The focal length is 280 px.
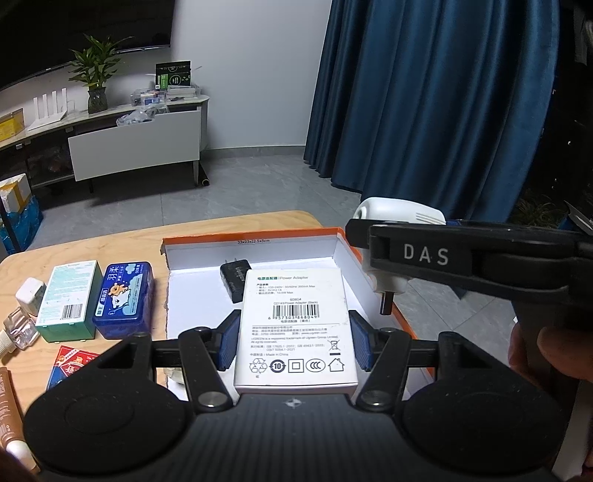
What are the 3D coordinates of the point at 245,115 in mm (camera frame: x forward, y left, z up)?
(1555, 319, 869)

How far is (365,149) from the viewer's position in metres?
1.381

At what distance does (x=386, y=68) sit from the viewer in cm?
108.9

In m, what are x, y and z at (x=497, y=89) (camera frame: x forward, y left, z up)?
(0.642, -0.707, 0.579)

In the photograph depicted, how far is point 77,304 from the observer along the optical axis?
22.5 cm

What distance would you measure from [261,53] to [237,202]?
0.946 meters

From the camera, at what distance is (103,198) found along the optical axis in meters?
1.159

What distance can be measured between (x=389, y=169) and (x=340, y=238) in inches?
40.78

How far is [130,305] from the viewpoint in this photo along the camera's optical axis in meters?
0.241

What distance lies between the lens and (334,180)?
1.533 meters

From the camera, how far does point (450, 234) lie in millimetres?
83

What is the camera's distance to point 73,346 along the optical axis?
0.215 metres

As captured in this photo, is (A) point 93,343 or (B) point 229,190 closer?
(A) point 93,343

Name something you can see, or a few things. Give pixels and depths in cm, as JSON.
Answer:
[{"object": "white barcoded adapter box", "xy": [297, 330], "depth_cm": 13.0}]

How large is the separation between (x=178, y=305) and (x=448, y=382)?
290mm

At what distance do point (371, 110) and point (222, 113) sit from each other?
87.7 cm

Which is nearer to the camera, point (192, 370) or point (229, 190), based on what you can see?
point (192, 370)

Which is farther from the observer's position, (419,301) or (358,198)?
(358,198)
